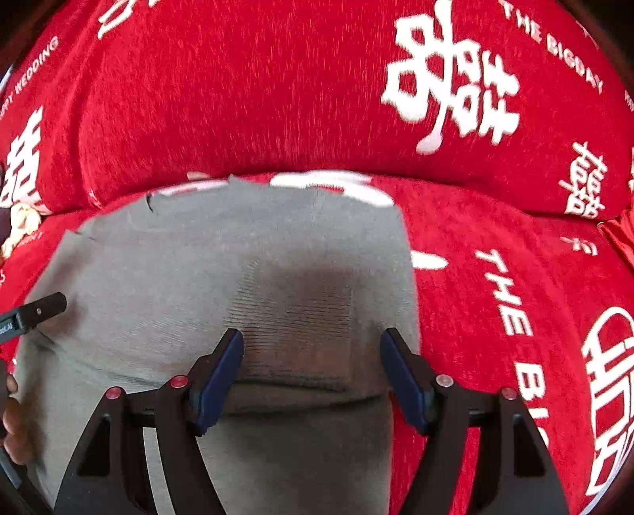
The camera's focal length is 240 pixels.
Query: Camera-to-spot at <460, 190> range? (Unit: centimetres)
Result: 27.3
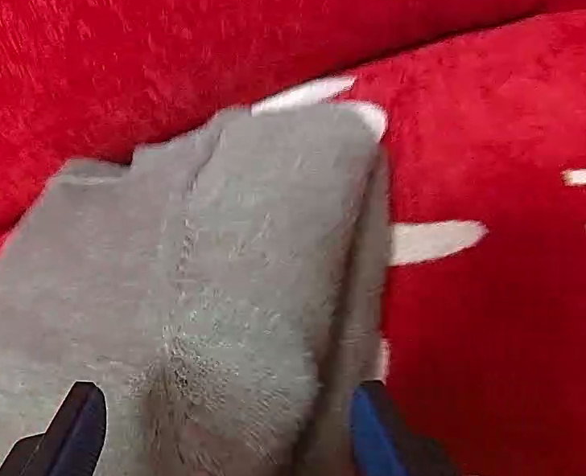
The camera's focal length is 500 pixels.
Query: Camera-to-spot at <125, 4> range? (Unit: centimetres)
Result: 24.3
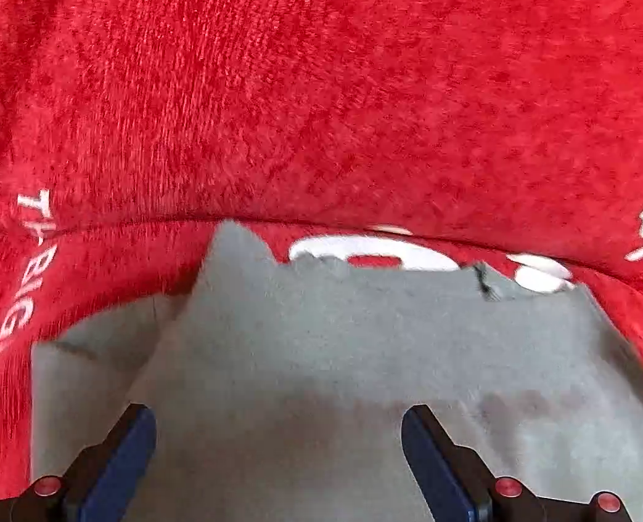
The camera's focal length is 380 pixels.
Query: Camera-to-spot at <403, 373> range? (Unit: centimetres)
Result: 20.6
